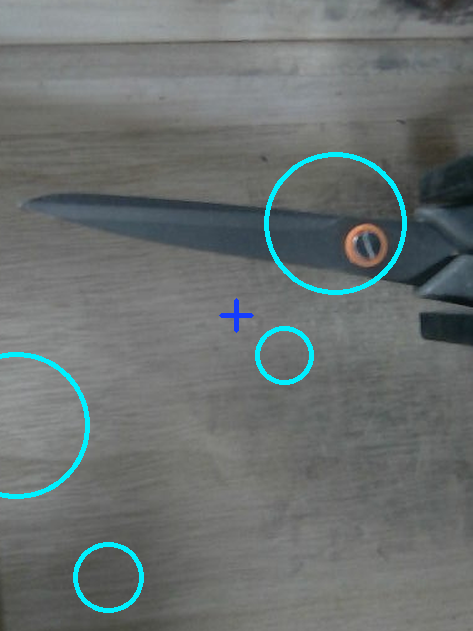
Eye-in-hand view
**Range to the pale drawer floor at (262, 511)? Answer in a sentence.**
From where the picture was taken, the pale drawer floor at (262, 511) is about 182 millimeters away.

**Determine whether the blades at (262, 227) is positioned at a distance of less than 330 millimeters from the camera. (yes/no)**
yes

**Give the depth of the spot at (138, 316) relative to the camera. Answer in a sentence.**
From the lens, the spot at (138, 316) is about 179 millimeters away.

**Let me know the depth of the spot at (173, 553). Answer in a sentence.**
The spot at (173, 553) appears at a camera distance of 178 millimeters.

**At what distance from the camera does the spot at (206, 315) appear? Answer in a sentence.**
In this image, the depth of the spot at (206, 315) is roughly 182 millimeters.

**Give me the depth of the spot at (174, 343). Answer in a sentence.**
Looking through the camera, the spot at (174, 343) is about 180 millimeters away.

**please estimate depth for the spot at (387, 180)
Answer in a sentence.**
The distance from the camera to the spot at (387, 180) is 191 millimeters.

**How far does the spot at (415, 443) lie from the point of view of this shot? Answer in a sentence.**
Along the camera's viewing axis, the spot at (415, 443) is 189 millimeters out.

